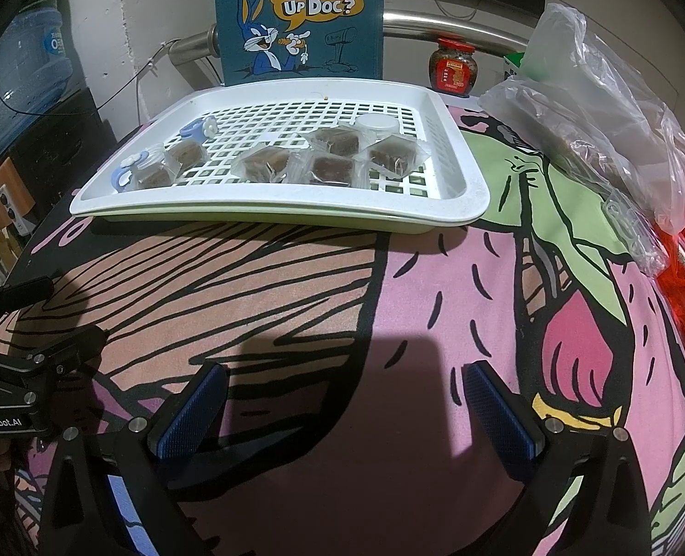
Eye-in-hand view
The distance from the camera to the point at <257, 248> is 156 mm.
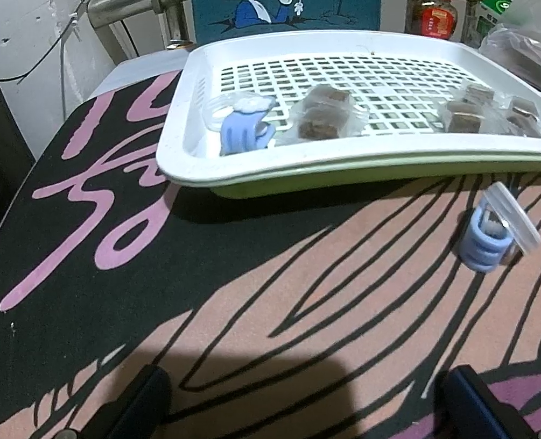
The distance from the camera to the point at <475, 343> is 106 mm.
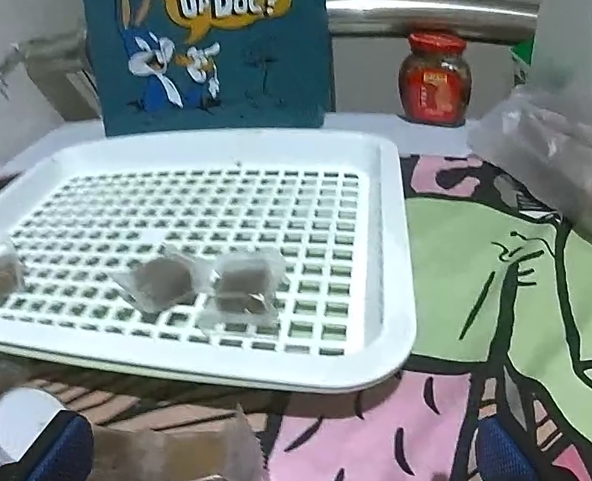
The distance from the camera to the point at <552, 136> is 310 mm.
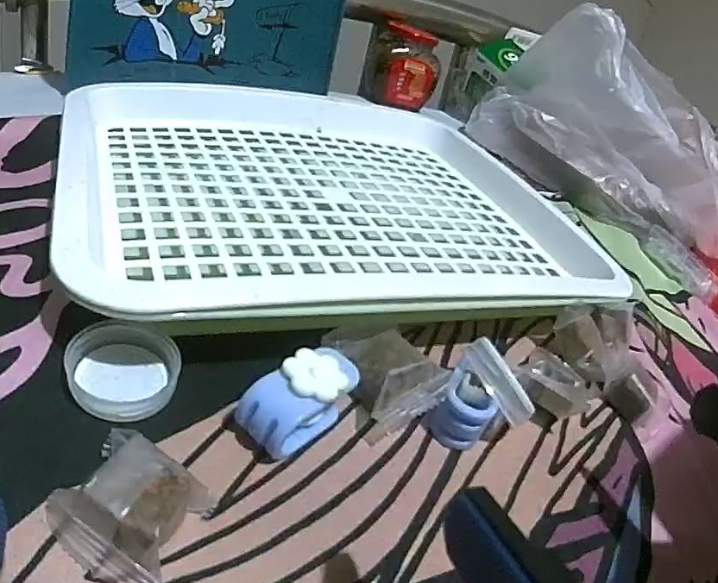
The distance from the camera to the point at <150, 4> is 399 mm.
